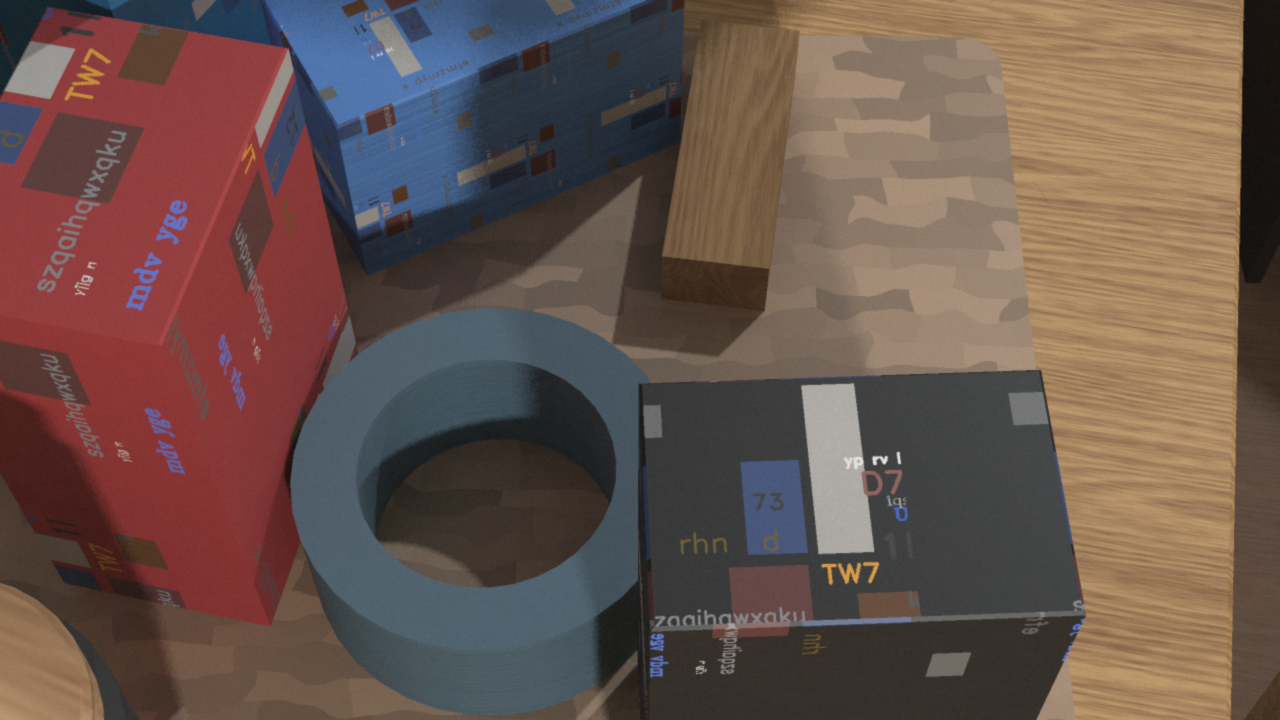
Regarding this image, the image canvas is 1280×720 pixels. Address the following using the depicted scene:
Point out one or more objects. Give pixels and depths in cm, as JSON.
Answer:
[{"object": "box", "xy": [161, 309], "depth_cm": 44.7}]

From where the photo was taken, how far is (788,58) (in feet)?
2.19

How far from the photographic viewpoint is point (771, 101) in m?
0.66

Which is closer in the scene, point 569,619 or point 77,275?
point 77,275

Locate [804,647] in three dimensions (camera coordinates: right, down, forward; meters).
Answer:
(0.036, 0.063, 0.412)

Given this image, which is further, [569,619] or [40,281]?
[569,619]

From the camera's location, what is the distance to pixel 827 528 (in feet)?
1.36

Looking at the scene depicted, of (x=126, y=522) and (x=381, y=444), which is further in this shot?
(x=381, y=444)

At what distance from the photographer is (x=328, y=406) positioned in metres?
0.56

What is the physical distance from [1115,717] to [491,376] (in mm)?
213

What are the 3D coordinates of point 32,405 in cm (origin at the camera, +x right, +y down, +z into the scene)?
(-15.6, 1.2, 48.4)

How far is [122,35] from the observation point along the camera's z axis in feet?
1.62

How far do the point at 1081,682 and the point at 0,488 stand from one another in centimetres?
34.3

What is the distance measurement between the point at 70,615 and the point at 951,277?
308 mm

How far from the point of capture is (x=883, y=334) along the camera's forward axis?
634 mm

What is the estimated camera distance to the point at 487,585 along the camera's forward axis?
0.58 m

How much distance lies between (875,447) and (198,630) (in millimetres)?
249

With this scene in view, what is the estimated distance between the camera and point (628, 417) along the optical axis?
561mm
